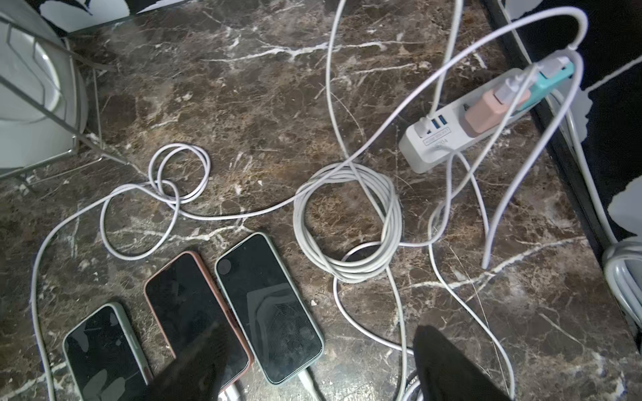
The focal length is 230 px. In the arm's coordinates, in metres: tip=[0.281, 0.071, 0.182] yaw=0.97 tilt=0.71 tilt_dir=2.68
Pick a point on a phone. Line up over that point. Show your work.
Phone: at (279, 327)
Spot straight below the gripper: (336, 289)
Gap right in the image ≈ -0.063 m
Gap up in the image ≈ -0.039 m
Image right, in the arm's axes = (cos(yaw), sin(yaw)) = (cos(0.97), sin(0.97)) = (0.565, 0.825)
Image up, in the arm's axes = (-sin(yaw), cos(yaw)) = (-0.825, 0.565)
Move = gap right * image right + gap up * image up = -0.063 * (0.565, 0.825) + (-0.039) * (-0.825, 0.565) = (-0.003, -0.074) m
Target = tip + move = (0.281, 0.071) + (-0.003, -0.074) = (0.278, -0.003) m
Distance to move = sqrt((-0.003)^2 + (-0.074)^2) = 0.074 m
Already lined up (within 0.02 m)? 0.074 >= 0.02, so no
